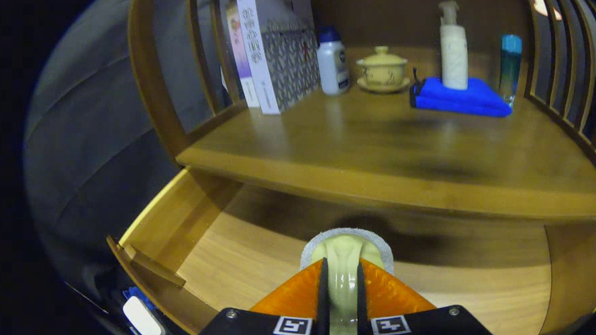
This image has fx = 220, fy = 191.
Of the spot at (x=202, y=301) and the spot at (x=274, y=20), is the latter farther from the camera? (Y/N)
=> Y
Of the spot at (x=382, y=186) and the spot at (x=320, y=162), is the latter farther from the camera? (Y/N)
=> Y
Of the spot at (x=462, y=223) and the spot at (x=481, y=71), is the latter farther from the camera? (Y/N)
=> Y
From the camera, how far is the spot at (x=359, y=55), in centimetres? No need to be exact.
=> 38 cm
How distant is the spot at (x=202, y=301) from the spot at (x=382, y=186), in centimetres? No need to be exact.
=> 25 cm
